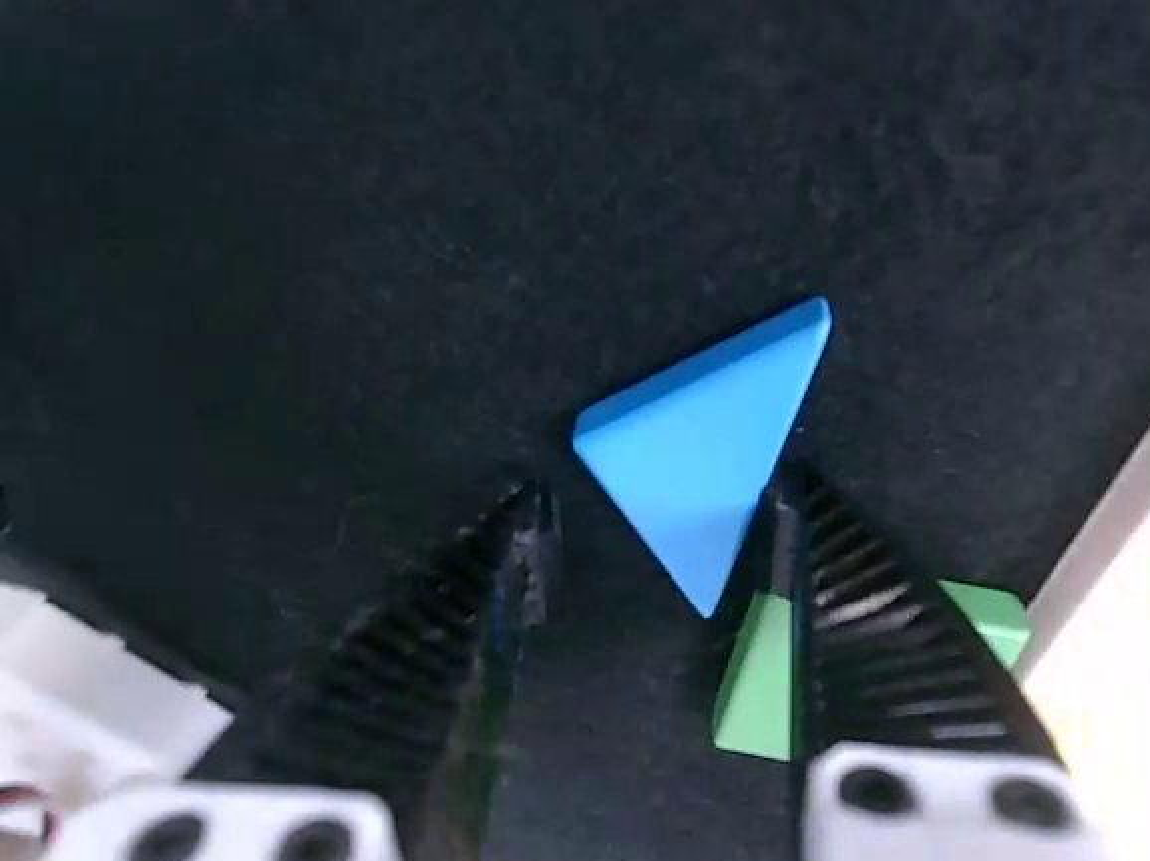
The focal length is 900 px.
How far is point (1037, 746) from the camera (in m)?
0.081
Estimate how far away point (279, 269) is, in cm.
11.0
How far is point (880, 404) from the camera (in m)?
0.116
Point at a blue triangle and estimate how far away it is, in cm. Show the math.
Location: (683, 448)
Edges: (616, 396), (774, 461)
Size in the image = sqrt((774 - 616)^2 + (461 - 396)^2) = 171 px
Real size: about 2.2 cm
Distance = focal length * real size / size in the image = 900 * 2.2 / 171 = 11.6 cm
